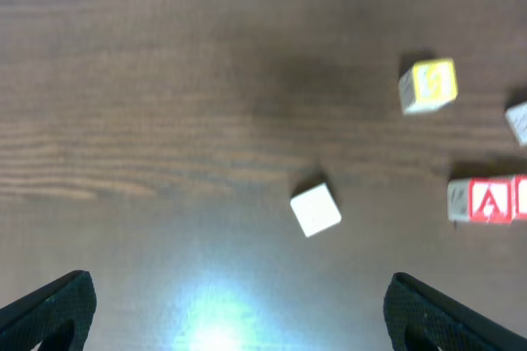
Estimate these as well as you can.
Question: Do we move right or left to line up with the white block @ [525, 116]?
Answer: Should be right.

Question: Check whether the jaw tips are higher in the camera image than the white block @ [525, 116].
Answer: No.

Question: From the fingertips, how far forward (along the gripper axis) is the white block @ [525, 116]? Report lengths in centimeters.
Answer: I'd say 16.6cm.

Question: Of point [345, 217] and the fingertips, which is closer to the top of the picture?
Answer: Point [345, 217] is closer to the top edge than the fingertips.

